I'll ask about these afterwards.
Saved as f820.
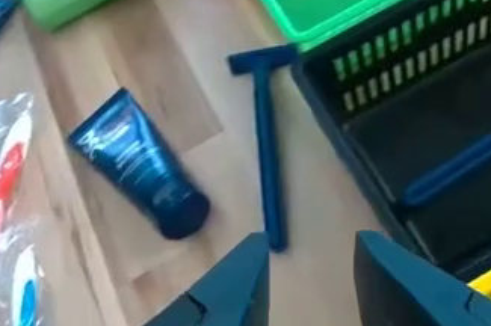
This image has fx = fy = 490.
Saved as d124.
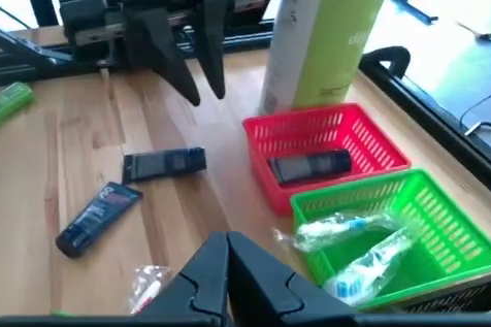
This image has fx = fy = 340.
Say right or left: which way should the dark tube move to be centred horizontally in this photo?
Right.

